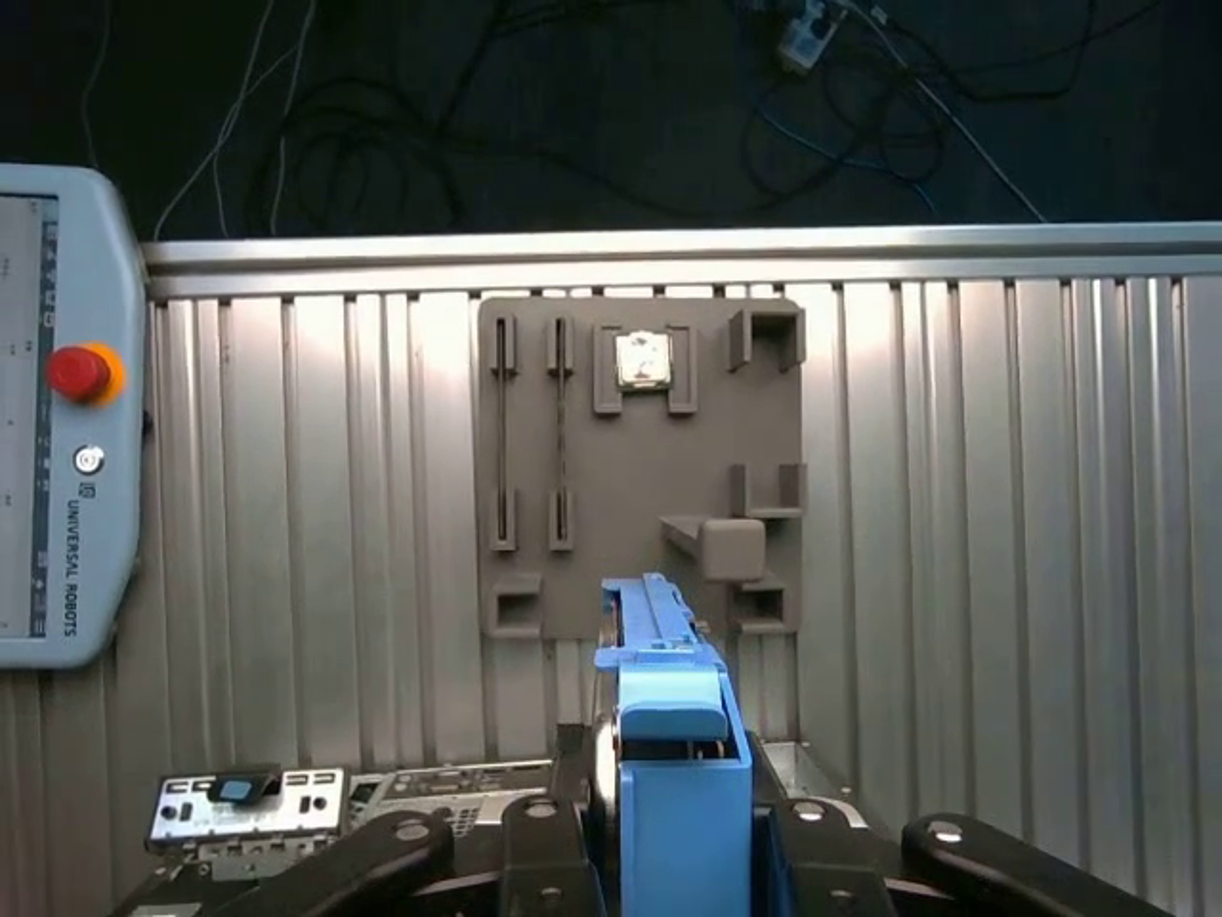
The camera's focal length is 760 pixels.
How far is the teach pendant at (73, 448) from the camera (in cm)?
44.7
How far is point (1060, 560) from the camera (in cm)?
50.6
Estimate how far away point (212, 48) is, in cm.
130.4
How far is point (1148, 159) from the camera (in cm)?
138.5
